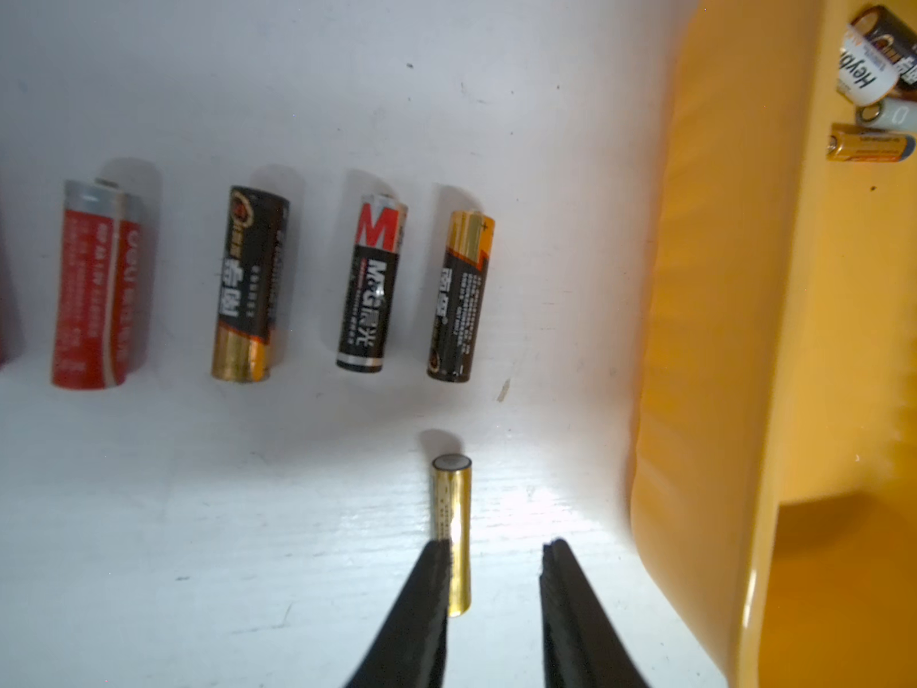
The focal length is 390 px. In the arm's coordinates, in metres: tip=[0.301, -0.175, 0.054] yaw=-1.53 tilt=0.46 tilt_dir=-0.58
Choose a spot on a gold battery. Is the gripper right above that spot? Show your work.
Gold battery: pixel (451, 524)
Where the gripper would land: (473, 495)
Error right in the image ≈ -0.007 m
Error up in the image ≈ -0.008 m
Image right, in the arm's axes = (cos(yaw), sin(yaw)) = (cos(-1.53), sin(-1.53)) = (0.041, -0.999)
Image up, in the arm's axes = (-sin(yaw), cos(yaw)) = (0.999, 0.041)
Move = error right · image right + error up · image up = -0.007 · (0.041, -0.999) + (-0.008) · (0.999, 0.041) = (-0.008, 0.007) m
New position = tip + move = (0.301, -0.175) + (-0.008, 0.007) = (0.293, -0.168) m
Length of the move = √((-0.008)² + 0.007²) = 0.011 m
Lined up (within 0.02 m)? 0.011 < 0.02, so yes
